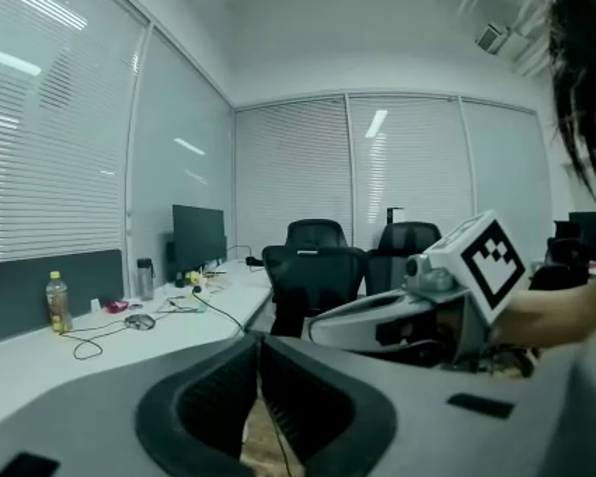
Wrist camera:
Input: Hey, which is nearer the camera, the spot at pixel (282,275) or the spot at pixel (307,112)?
Output: That would be the spot at pixel (282,275).
Input: I'd like the distance from the camera to the spot at pixel (445,194). (in cm)
Output: Roughly 191cm from the viewpoint.
Input: Is distance camera to the spot at pixel (298,140) smaller than 300cm? True or false?
Output: true
Input: Which sits closer to the camera, the spot at pixel (365,121) or the spot at pixel (414,223), in this frame?
Output: Going with the spot at pixel (414,223).
Input: Depth estimate for the spot at pixel (424,115), please. (in cm)
Output: Maybe 188cm.
Input: Estimate how far the spot at pixel (298,140) lies from the spot at pixel (365,121) in the physical scene. (in cm)
Output: Close to 70cm.
